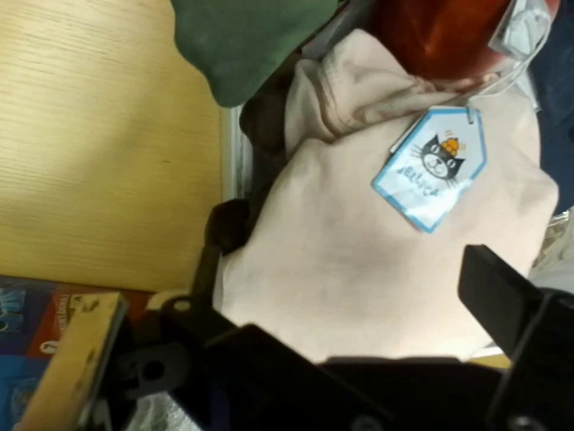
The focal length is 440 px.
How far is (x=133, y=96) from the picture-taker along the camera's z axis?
1.168 ft

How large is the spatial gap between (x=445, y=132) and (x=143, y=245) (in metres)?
0.285

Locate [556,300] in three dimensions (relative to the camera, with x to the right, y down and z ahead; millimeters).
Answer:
(68, 21, 115)

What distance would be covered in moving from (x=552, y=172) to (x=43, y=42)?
0.396 m

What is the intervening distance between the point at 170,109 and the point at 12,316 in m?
0.202

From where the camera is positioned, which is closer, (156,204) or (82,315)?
(82,315)

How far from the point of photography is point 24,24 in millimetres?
321

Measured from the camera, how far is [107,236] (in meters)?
0.388

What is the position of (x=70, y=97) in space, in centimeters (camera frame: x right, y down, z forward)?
(-17.4, -9.5, 34.4)

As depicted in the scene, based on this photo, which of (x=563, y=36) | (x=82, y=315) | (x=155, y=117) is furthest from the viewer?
(x=155, y=117)

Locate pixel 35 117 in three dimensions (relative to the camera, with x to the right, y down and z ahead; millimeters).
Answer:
(-201, -79, 342)

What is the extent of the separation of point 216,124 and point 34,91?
0.145 metres

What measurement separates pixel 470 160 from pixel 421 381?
16.3 centimetres

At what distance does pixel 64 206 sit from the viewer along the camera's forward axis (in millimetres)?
370

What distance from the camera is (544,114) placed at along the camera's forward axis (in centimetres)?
28.6

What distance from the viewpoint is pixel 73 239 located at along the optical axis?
1.249ft

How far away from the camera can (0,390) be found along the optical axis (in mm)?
249

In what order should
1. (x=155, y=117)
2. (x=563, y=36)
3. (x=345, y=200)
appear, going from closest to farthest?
(x=345, y=200)
(x=563, y=36)
(x=155, y=117)

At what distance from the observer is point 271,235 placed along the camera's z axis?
21.9 cm

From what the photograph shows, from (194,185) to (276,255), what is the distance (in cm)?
19.6

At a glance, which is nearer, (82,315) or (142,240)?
(82,315)

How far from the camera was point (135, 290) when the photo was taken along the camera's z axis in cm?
41.1

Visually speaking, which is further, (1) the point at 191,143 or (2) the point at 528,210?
(1) the point at 191,143
